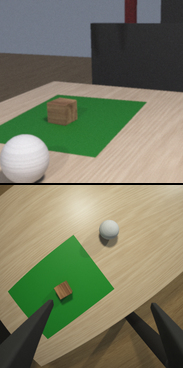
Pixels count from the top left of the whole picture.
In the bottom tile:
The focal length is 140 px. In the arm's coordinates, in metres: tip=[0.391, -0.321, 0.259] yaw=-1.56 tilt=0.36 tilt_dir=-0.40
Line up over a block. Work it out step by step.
Block: at (63, 290)
Where the gripper would land: (88, 275)
Gap right in the picture ≈ -0.068 m
Gap up in the picture ≈ -0.036 m
Picture right, in the arm's axes = (cos(yaw), sin(yaw)) = (cos(-1.56), sin(-1.56)) = (0.011, -1.000)
Picture up, in the arm's axes = (-sin(yaw), cos(yaw)) = (1.000, 0.011)
Move = gap right * picture right + gap up * picture up = -0.068 * (0.011, -1.000) + (-0.036) * (1.000, 0.011) = (-0.037, 0.068) m
Target = tip + move = (0.391, -0.321) + (-0.037, 0.068) = (0.354, -0.253) m
Distance to move = sqrt((-0.037)^2 + 0.068^2) = 0.077 m
Lined up already (within 0.02 m)? 0.077 >= 0.02, so no
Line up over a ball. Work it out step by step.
Ball: at (109, 229)
Where the gripper would land: (88, 275)
Gap right in the picture ≈ 0.047 m
Gap up in the picture ≈ 0.127 m
Picture right, in the arm's axes = (cos(yaw), sin(yaw)) = (cos(-1.56), sin(-1.56)) = (0.011, -1.000)
Picture up, in the arm's axes = (-sin(yaw), cos(yaw)) = (1.000, 0.011)
Move = gap right * picture right + gap up * picture up = 0.047 * (0.011, -1.000) + 0.127 * (1.000, 0.011) = (0.128, -0.046) m
Target = tip + move = (0.391, -0.321) + (0.128, -0.046) = (0.519, -0.367) m
Distance to move = sqrt(0.128^2 + (-0.046)^2) = 0.136 m
Lined up already (within 0.02 m)? 0.136 >= 0.02, so no
